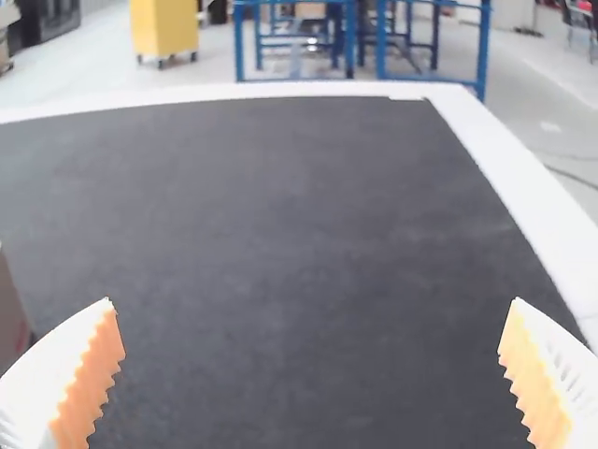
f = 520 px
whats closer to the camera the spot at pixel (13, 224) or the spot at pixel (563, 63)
the spot at pixel (13, 224)
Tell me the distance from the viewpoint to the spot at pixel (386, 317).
~402 mm
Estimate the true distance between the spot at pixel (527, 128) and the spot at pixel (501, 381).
~3200 mm
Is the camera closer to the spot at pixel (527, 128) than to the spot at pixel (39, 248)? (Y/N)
N
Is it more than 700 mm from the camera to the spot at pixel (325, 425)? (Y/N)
N
